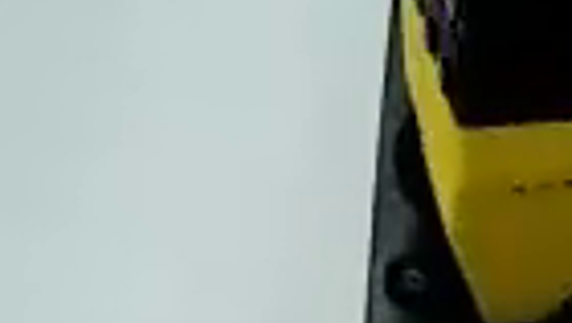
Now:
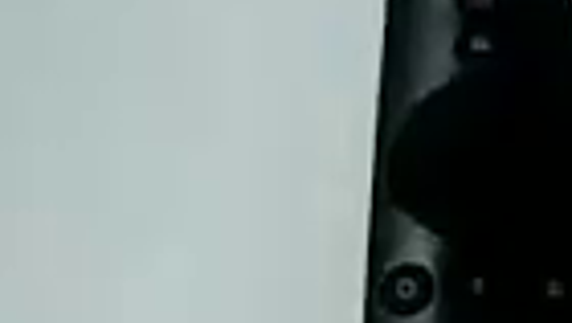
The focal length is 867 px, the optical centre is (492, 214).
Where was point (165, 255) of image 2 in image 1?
[83, 272]
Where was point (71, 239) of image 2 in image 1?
out of view
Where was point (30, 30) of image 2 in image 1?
out of view
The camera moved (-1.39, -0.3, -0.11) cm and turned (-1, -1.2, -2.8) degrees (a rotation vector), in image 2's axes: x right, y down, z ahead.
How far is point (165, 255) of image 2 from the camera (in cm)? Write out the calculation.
Same point in image 1: (83, 272)
Lens distortion: too large to triangulate
Depth by eye ≈ 15.6 cm
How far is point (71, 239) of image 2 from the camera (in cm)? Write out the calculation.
Same point in image 1: out of view, so can't triangulate
Depth by eye ≈ 15.8 cm
